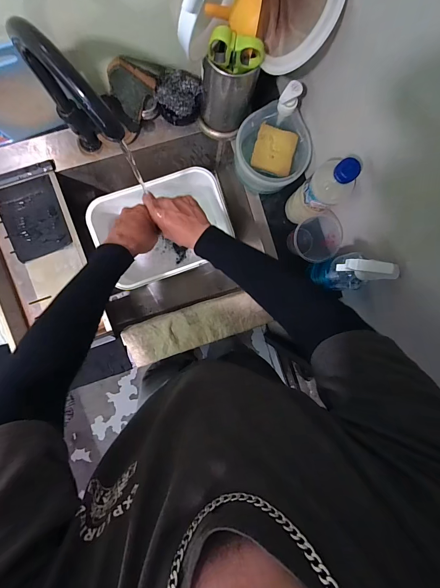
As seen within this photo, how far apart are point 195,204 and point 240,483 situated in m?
0.438

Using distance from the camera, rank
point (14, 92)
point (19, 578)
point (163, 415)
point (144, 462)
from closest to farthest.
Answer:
point (19, 578) < point (144, 462) < point (163, 415) < point (14, 92)

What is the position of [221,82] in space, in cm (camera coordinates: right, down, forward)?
(0.2, -35.6, 49.7)

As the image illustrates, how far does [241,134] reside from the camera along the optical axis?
0.548 meters

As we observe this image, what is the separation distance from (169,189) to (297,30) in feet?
1.255

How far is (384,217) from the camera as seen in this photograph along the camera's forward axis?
0.449 metres

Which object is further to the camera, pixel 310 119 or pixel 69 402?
pixel 69 402

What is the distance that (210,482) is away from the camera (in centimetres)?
22.9

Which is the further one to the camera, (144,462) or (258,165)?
(258,165)

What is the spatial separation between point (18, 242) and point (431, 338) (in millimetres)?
779

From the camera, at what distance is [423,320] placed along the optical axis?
0.424m

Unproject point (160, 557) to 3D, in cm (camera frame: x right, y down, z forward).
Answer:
(-3.7, 16.5, 18.5)

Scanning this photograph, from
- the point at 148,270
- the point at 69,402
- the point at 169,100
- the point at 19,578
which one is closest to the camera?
the point at 19,578

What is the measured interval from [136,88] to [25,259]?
0.409 m

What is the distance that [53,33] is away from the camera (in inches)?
16.74

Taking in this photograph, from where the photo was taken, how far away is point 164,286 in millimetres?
803

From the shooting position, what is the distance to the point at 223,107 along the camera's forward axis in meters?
0.553

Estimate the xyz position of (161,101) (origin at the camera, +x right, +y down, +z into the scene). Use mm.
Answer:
(-112, -366, 563)

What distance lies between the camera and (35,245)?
0.633m

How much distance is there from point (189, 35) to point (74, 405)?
1.585 metres

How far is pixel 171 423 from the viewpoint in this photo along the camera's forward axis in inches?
13.39

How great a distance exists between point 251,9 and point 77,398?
1614mm

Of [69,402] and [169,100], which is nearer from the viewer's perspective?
[169,100]
